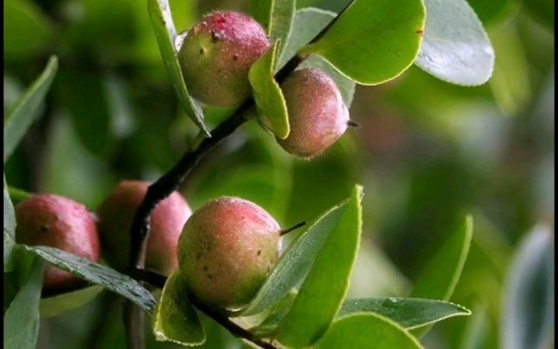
The width across the blushed red fruit at [228, 251] works out to 19 mm.
The blushed red fruit at [228, 251] sits 279 mm from the camera.
